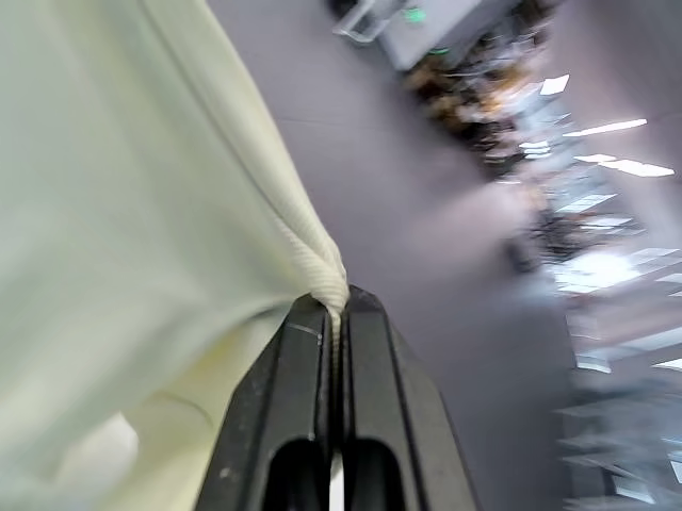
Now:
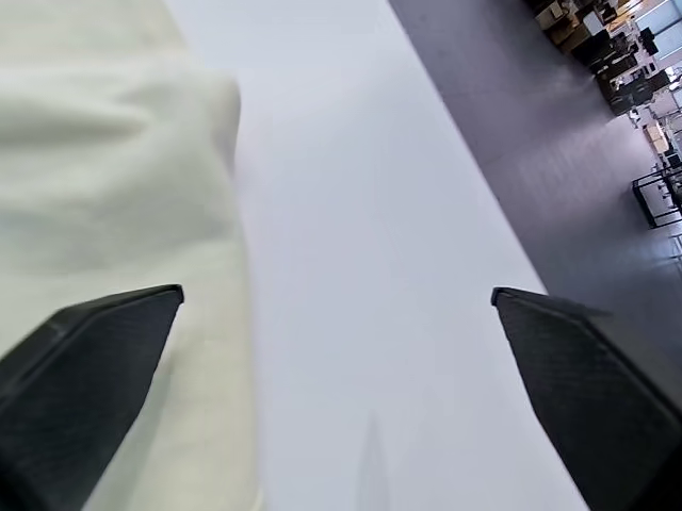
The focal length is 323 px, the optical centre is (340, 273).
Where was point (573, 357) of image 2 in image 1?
on the gripper
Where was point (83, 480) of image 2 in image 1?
on the gripper
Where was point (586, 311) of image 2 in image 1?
on the gripper
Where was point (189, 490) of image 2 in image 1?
out of view
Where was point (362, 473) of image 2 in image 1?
out of view
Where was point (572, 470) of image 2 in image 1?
on the gripper
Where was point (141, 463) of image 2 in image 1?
out of view
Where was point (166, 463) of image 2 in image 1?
out of view
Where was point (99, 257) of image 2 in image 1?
out of view
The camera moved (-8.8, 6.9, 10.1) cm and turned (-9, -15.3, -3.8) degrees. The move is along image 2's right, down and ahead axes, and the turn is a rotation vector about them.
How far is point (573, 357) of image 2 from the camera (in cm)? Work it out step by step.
Match in image 1: it moves with the camera, so can't triangulate
Depth by eye: about 6.5 cm
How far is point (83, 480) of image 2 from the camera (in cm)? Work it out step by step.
Match in image 1: it moves with the camera, so can't triangulate
Depth by eye: about 6.0 cm
